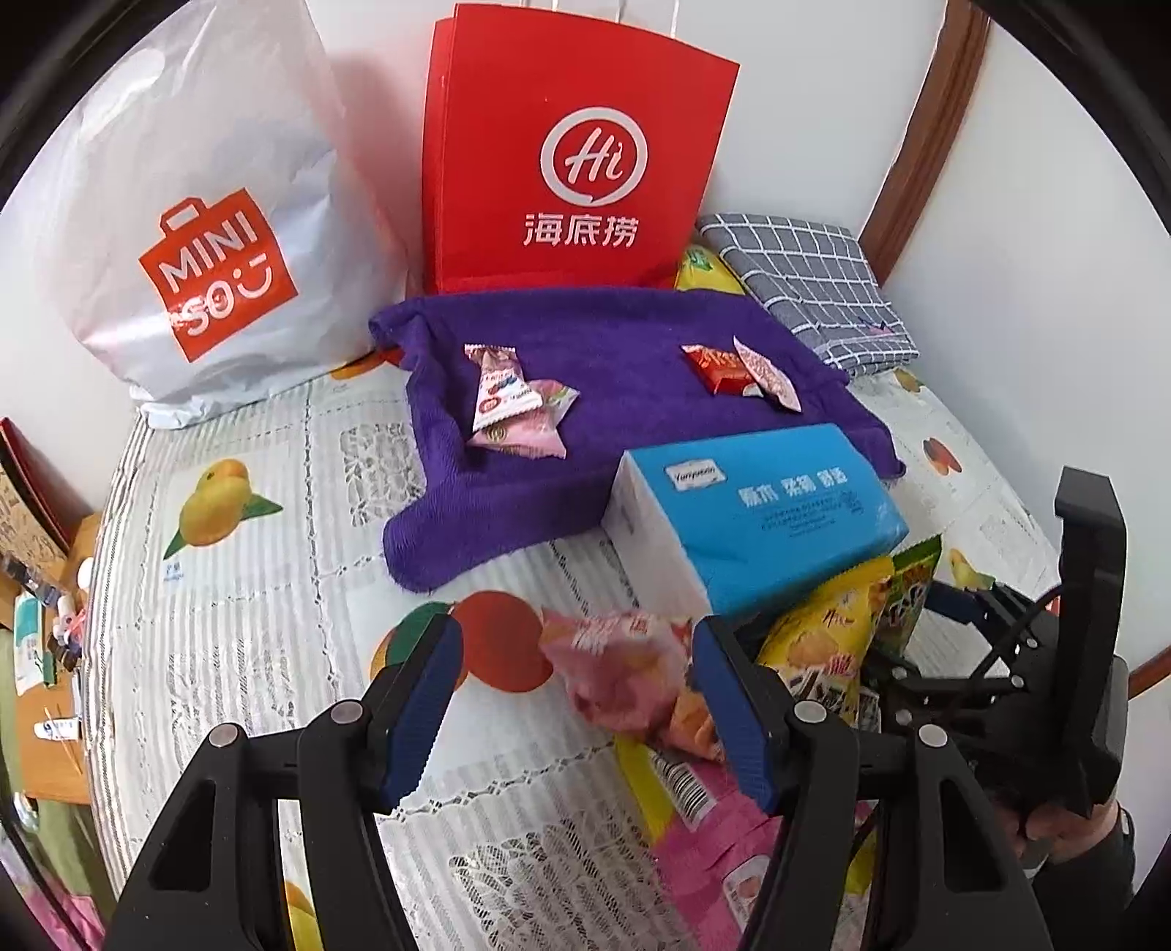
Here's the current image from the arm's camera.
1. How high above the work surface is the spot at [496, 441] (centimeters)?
approximately 2.0cm
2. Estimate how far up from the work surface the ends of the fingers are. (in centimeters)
approximately 7.0cm
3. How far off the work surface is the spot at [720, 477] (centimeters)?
approximately 5.9cm
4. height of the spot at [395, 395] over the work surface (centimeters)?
approximately 0.0cm
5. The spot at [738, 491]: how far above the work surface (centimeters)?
approximately 5.9cm
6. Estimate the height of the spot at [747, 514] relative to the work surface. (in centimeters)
approximately 5.9cm
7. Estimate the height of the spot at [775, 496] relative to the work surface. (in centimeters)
approximately 5.9cm
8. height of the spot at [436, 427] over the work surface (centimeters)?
approximately 3.7cm
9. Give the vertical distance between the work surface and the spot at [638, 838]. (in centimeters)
approximately 0.0cm
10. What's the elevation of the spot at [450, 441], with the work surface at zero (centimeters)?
approximately 3.5cm
